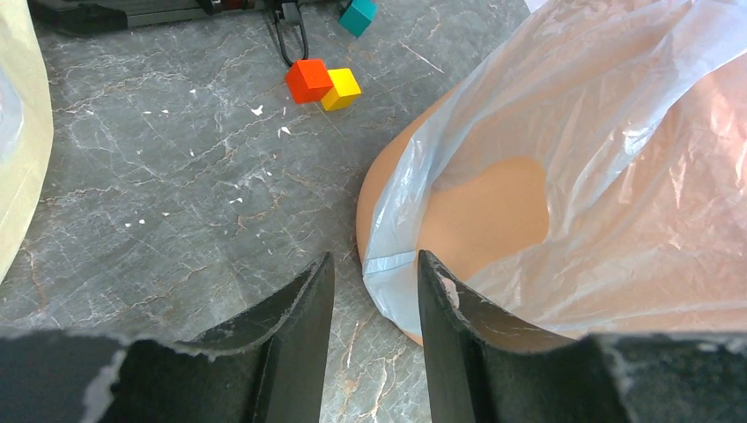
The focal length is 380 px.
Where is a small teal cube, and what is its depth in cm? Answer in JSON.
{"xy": [356, 19], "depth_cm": 37.0}
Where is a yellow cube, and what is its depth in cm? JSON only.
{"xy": [343, 92], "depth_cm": 31.7}
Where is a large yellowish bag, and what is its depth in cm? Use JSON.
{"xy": [24, 90], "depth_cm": 18.6}
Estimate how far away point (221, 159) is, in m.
0.264
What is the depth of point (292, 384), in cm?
7.6
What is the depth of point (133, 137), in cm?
23.5
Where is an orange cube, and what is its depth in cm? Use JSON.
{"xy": [306, 77], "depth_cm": 30.0}
